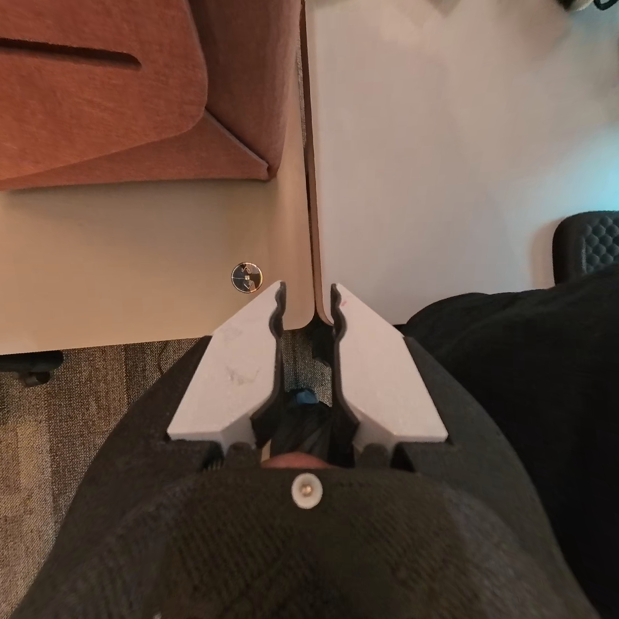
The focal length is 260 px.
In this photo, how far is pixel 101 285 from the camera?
0.269m

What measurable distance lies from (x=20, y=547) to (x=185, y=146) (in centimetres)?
147.1

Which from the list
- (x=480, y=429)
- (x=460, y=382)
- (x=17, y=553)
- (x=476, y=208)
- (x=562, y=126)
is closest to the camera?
(x=480, y=429)

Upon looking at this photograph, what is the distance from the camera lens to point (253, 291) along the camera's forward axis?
0.975 feet

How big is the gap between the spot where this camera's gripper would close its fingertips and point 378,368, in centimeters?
8.1

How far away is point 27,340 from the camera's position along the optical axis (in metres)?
0.257

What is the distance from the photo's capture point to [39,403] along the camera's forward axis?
2.944 feet

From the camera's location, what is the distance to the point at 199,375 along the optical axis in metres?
0.079

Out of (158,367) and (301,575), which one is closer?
(301,575)

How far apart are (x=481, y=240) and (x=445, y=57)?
21.6 centimetres

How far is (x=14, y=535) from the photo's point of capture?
2.908 feet

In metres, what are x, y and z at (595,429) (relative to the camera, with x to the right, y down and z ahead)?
(0.128, 0.054, 0.117)

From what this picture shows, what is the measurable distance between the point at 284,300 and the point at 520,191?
0.363 m

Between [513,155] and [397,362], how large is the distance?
385 mm

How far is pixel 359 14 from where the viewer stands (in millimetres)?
283

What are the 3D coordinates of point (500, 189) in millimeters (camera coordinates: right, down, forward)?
(232, -146, 316)

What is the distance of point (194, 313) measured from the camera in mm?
286

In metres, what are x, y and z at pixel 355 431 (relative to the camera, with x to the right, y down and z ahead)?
(0.013, 0.033, 0.070)

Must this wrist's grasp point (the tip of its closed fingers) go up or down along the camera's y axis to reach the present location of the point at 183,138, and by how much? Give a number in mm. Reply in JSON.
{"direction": "up", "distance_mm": 111}

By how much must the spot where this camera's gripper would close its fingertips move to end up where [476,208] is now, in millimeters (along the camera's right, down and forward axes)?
(200, -106, 157)

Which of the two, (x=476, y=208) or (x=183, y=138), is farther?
(x=476, y=208)

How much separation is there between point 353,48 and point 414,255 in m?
0.234

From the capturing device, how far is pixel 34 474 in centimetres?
89.6

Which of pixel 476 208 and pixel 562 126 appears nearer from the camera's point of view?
pixel 476 208

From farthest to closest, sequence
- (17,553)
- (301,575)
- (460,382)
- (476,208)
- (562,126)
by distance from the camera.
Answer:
(17,553), (562,126), (476,208), (460,382), (301,575)

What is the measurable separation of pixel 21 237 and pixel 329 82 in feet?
1.151

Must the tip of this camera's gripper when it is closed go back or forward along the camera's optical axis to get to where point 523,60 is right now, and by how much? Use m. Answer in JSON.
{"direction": "forward", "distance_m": 0.171}
